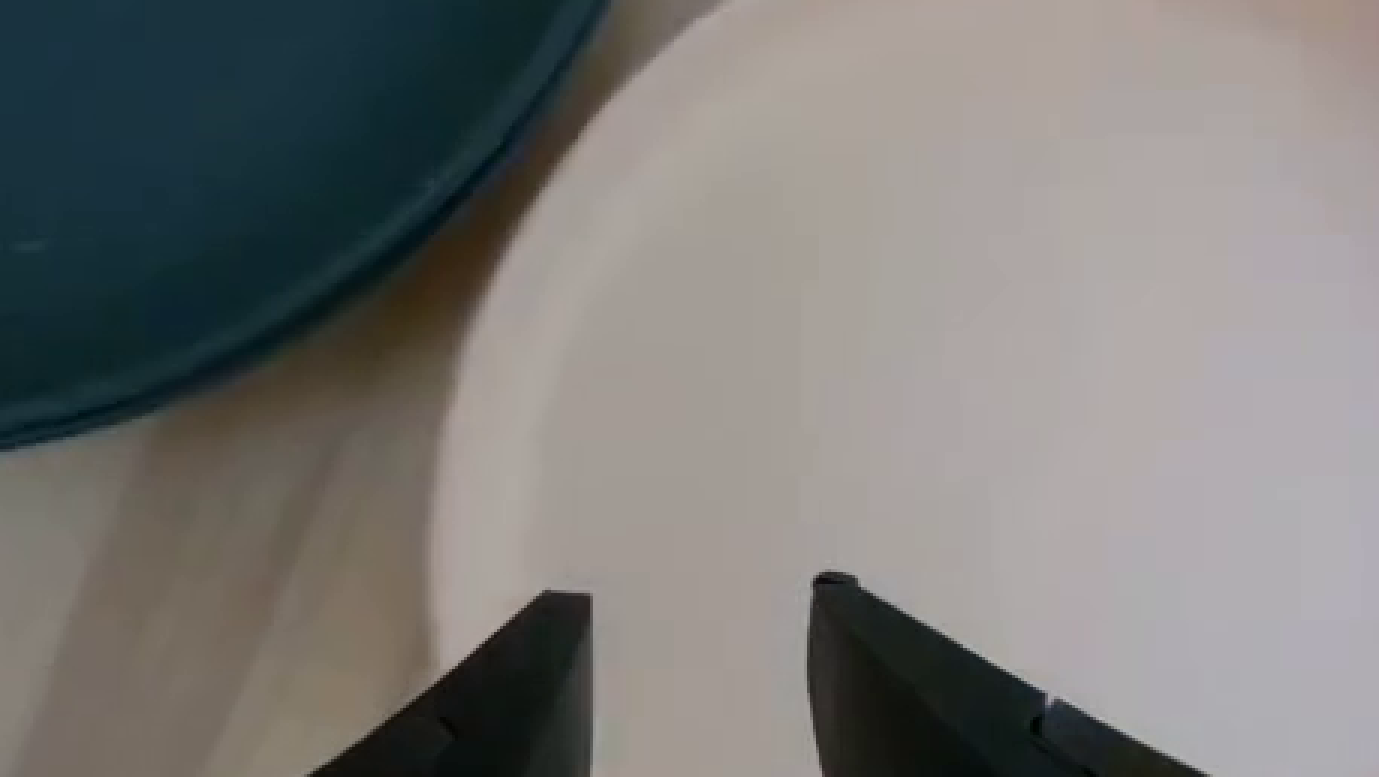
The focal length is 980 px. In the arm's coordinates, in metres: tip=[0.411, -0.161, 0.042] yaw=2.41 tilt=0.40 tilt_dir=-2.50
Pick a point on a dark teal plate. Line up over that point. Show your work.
Dark teal plate: pixel (73, 127)
Going straight down, the gripper lands at: (660, 566)
Gap right in the picture ≈ -0.090 m
Gap up in the picture ≈ 0.067 m
Picture right, in the arm's axes = (cos(yaw), sin(yaw)) = (cos(2.41), sin(2.41)) = (-0.744, 0.668)
Picture up, in the arm's axes = (-sin(yaw), cos(yaw)) = (-0.668, -0.744)
Move = gap right * picture right + gap up * picture up = -0.090 * (-0.744, 0.668) + 0.067 * (-0.668, -0.744) = (0.022, -0.110) m
Goal = tip + move = (0.411, -0.161) + (0.022, -0.110) = (0.433, -0.271) m
Distance to move = sqrt(0.022^2 + (-0.110)^2) = 0.112 m
Already lined up (within 0.02 m)? 0.112 >= 0.02, so no
